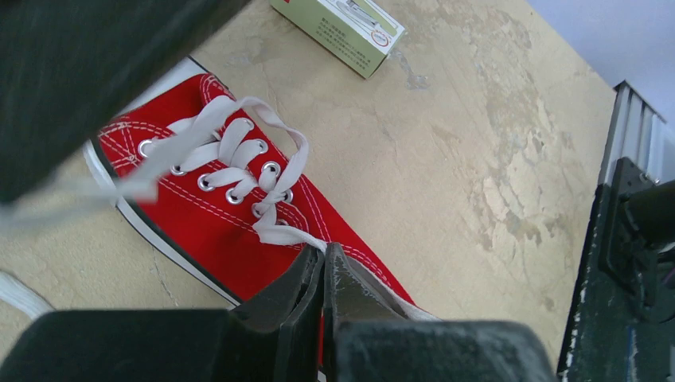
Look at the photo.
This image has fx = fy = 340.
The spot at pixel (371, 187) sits 26.9 cm from the camera.
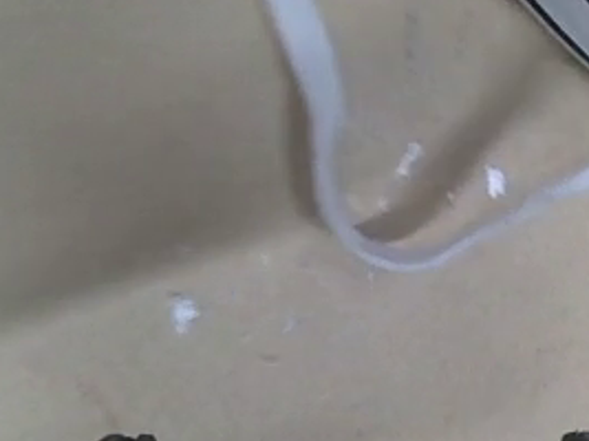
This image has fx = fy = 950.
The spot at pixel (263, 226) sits 18.7 cm from the camera.
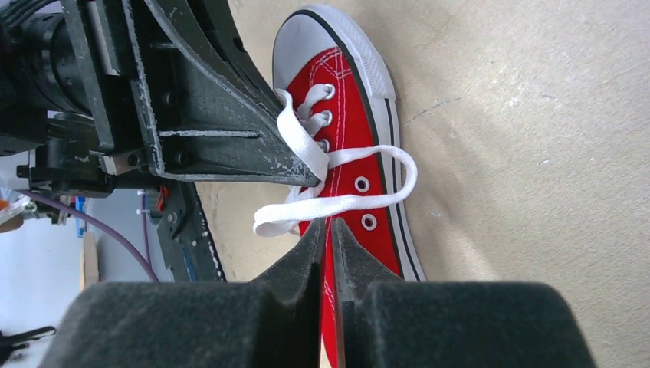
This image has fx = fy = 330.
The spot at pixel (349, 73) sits 18.0 cm from the camera.
